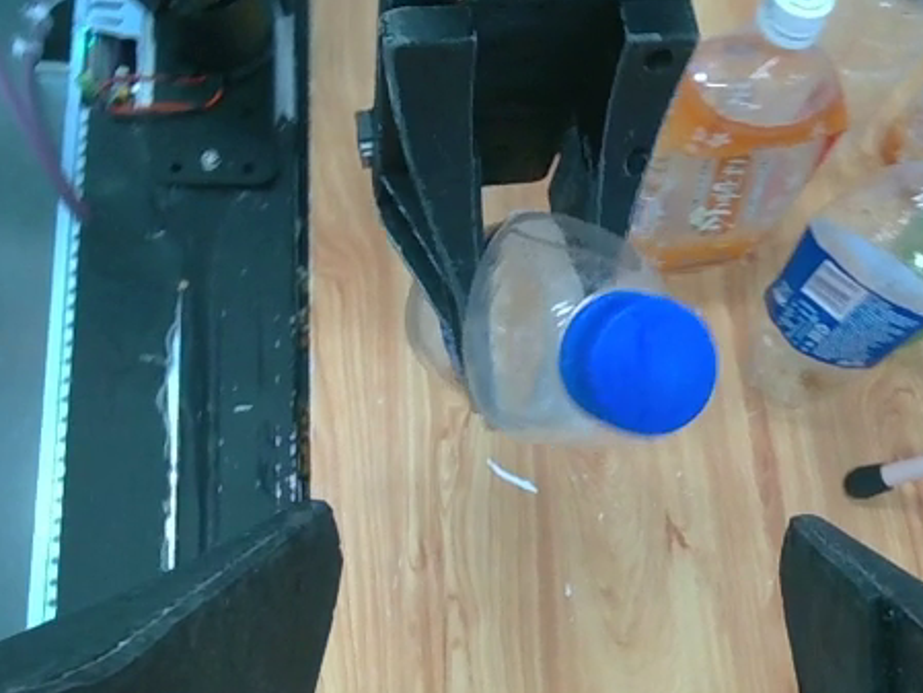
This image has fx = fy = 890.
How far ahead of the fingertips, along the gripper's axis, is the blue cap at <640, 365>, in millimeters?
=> Approximately 43 mm.
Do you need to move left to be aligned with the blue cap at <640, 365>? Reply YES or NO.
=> NO.
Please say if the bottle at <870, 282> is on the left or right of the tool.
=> Right.
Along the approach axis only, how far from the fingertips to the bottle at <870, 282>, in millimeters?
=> Approximately 238 mm.
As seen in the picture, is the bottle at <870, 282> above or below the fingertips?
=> Above.
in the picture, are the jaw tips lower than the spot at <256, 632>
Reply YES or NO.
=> NO.
